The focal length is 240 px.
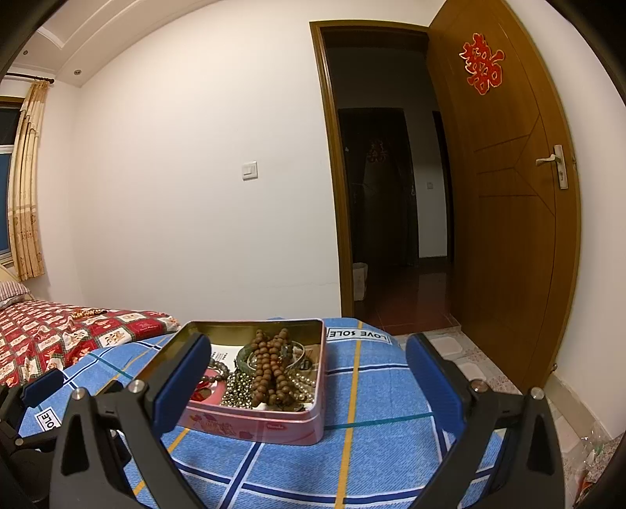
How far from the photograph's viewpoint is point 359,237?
2750 millimetres

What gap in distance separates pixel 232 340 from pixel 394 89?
10.788 feet

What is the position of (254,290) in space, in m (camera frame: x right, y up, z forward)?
(-0.293, -0.127, 1.355)

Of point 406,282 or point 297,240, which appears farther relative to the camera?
point 406,282

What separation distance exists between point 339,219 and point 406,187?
1.838 metres

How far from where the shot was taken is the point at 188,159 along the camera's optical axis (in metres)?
1.200

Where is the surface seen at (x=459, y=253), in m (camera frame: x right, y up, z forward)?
(0.980, 0.095, 1.296)

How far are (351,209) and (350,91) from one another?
155.2 centimetres

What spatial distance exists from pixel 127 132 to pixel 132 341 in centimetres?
165.0

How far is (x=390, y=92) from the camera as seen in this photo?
228.0 centimetres

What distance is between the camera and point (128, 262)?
1.391 m

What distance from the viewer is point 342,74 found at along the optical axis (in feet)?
7.494

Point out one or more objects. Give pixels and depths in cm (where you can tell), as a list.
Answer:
- pink open tin (273,424): 15.7 cm
- open wooden door (504,195): 74.4 cm
- blue checked cloth (372,450): 14.3 cm
- brown wooden bead string (270,364)

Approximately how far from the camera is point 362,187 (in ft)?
8.576

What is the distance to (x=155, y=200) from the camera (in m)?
1.272

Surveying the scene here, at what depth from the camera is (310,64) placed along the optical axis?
100.2 cm

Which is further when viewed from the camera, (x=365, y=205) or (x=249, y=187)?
(x=365, y=205)
